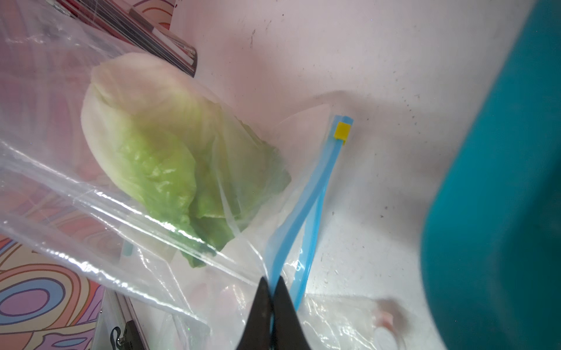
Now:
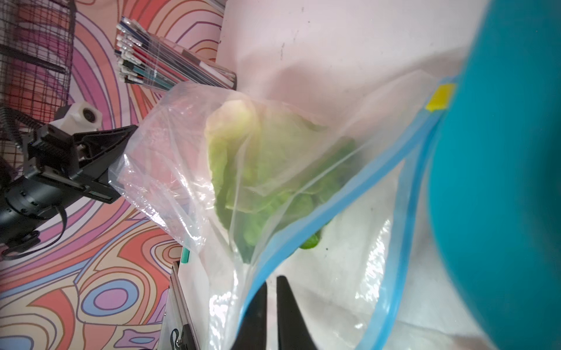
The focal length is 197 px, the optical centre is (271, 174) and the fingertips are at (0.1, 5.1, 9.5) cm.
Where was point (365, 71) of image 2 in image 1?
[335, 82]
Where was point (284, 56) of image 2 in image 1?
[254, 43]
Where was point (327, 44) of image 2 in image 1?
[301, 45]
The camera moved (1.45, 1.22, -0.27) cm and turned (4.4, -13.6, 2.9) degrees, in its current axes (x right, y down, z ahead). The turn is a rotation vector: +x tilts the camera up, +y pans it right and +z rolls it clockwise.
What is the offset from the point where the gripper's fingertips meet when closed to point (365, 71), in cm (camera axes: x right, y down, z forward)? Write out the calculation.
Same point in image 1: (335, 82)
Lens distortion: small
With the camera's turn undone = (335, 82) rotated by (-4.4, 13.6, -2.9) degrees = (384, 86)
Shift in x = 384 - 365 = 19 px
Pixels from centre = 384 - 271 = 113 px
Depth = (focal length * move right - pixels from centre * move ahead) / shift = (197 * 1.45 - 113 * (-0.27)) / 19 = (285.65 - (-30.51)) / 19 = 316.16 / 19 = 16.6 cm
Right of the camera ~ 8.0 cm
Down from the camera ~ -8.2 cm
Offset = (right, down, depth) - fingertips = (8.0, -8.2, 16.6) - (0.1, 5.1, 9.5) = (7.9, -13.3, 7.1) cm
If I closed now, would that point be between the fingertips? no
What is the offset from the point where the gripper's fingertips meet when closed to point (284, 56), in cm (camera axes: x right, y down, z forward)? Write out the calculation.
Same point in image 1: (254, 43)
Lens distortion: small
With the camera's turn undone = (254, 43) rotated by (-4.4, 13.6, -2.9) degrees = (295, 63)
Shift in x = 295 - 284 = 11 px
Pixels from centre = 295 - 271 = 24 px
Depth = (focal length * move right - pixels from centre * move ahead) / shift = (197 * 1.45 - 24 * (-0.27)) / 11 = (285.65 - (-6.48)) / 11 = 292.13 / 11 = 26.6 cm
Right of the camera ~ 1.8 cm
Down from the camera ~ -15.0 cm
Offset = (right, down, depth) - fingertips = (1.8, -15.0, 26.6) - (0.1, 5.1, 9.5) = (1.7, -20.1, 17.1) cm
If I closed now, would that point be between the fingertips? no
